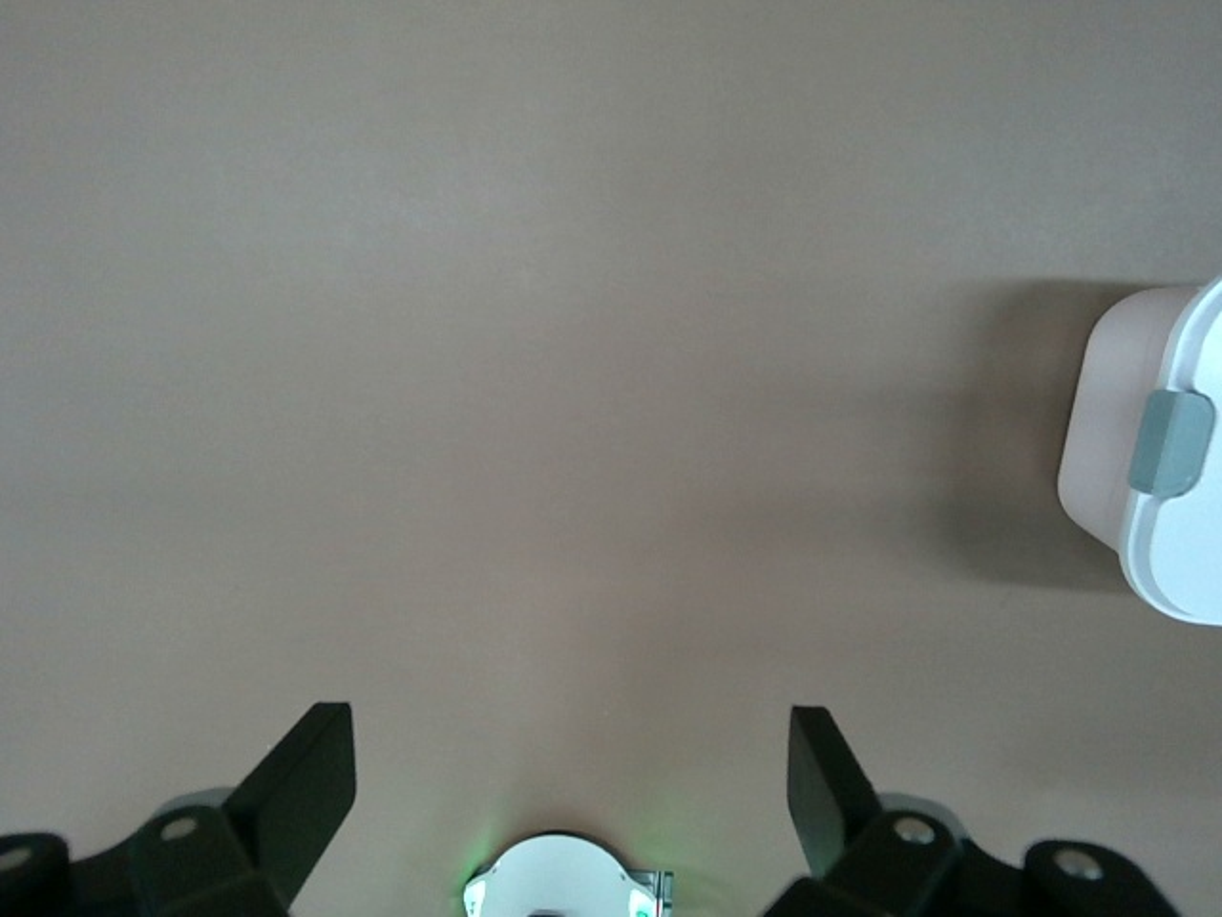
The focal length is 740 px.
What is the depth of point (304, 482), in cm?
63.7
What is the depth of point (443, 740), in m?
0.692
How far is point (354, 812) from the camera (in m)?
0.715
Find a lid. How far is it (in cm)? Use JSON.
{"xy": [1173, 516], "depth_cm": 46.0}
